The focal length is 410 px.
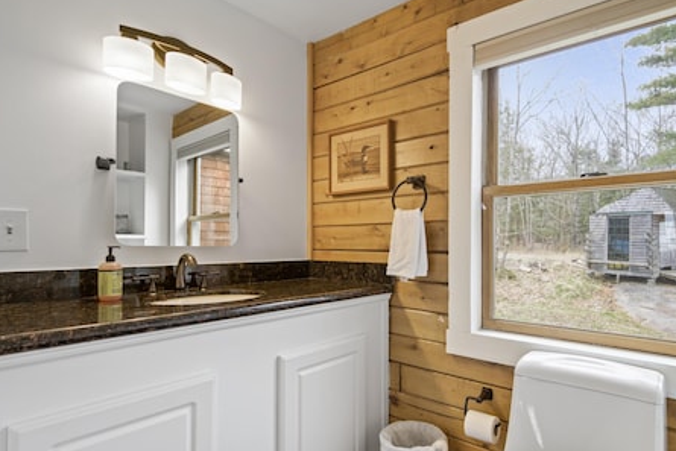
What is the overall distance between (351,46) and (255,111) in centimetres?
60

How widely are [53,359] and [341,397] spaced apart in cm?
103

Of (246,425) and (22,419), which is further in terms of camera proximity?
(246,425)

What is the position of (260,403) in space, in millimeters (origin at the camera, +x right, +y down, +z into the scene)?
(-263, 618, 1393)

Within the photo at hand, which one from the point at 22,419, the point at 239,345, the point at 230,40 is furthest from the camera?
the point at 230,40

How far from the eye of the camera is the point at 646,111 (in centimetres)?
133

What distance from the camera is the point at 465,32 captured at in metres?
1.70

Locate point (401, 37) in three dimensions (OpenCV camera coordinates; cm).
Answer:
(31, -88, 196)

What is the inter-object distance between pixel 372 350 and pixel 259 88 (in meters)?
1.41

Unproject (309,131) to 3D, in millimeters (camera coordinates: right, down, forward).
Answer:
(-151, -527, 2370)

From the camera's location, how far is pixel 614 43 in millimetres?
1423

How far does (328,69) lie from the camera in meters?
2.30

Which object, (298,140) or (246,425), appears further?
(298,140)

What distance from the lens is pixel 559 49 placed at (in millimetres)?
1537

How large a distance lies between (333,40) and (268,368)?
1746 mm

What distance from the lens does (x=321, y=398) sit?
1.57 meters

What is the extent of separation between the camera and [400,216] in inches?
71.5

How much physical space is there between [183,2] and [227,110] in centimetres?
46

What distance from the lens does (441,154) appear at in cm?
177

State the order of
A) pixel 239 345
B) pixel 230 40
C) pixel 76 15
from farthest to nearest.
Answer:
pixel 230 40
pixel 76 15
pixel 239 345

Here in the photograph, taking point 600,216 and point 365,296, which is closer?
point 600,216

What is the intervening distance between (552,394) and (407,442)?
2.57 ft

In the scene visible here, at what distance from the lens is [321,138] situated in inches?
91.3
